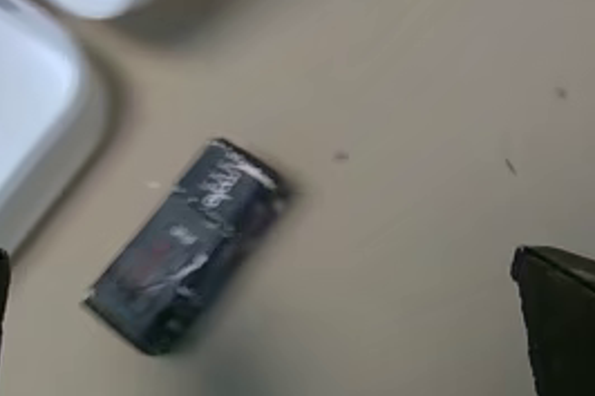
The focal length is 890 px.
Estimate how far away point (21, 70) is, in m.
0.194
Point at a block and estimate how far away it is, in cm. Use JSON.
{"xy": [182, 244], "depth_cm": 16.9}
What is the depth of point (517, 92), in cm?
17.8
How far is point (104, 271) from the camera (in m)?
0.171
